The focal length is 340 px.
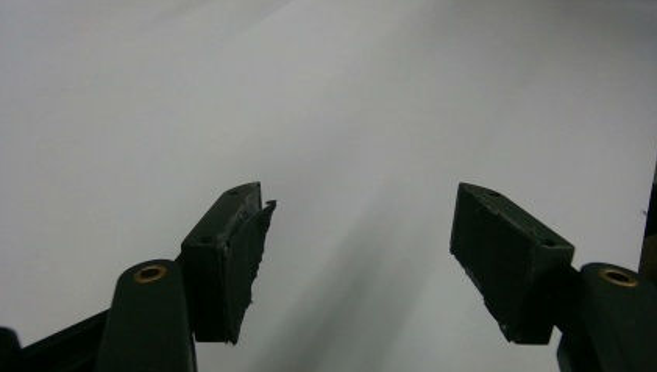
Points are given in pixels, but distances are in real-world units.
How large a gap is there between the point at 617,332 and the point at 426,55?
0.24 meters

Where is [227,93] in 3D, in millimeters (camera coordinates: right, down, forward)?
(-68, -62, 227)

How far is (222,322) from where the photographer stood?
72 mm

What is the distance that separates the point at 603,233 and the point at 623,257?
1.5 cm

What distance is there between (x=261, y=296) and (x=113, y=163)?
0.12 meters

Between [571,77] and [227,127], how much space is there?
0.26m

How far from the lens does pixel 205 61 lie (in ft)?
0.79

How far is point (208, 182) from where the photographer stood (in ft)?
0.63

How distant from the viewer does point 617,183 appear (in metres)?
0.21

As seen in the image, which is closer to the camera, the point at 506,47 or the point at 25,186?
the point at 25,186

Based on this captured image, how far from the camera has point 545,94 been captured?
0.803 feet

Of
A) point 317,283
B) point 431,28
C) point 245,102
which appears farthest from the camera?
point 431,28

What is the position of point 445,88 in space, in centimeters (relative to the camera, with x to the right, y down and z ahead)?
(8.4, -7.0, 24.1)

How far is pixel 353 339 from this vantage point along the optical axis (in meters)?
0.15

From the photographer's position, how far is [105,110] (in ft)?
0.70

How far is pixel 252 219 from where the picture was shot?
8.9 cm

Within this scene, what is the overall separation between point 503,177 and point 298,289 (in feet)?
0.46

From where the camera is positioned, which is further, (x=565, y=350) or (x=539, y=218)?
(x=539, y=218)

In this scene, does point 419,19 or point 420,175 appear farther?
point 419,19

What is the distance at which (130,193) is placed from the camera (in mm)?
186

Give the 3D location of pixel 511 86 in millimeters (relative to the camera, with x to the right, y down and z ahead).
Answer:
(134, -73, 247)

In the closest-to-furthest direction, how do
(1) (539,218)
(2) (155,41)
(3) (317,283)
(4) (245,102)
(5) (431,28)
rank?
(3) (317,283) < (1) (539,218) < (4) (245,102) < (2) (155,41) < (5) (431,28)
